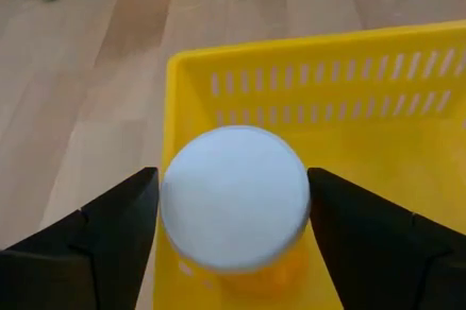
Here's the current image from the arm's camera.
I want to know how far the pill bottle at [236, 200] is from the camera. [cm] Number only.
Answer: 9.5
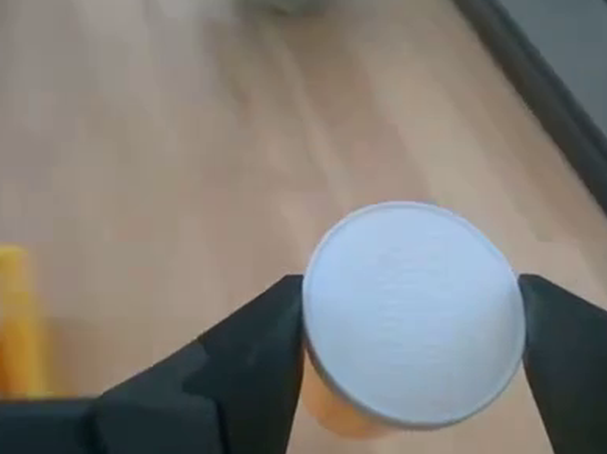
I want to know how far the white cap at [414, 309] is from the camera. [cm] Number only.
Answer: 9.2
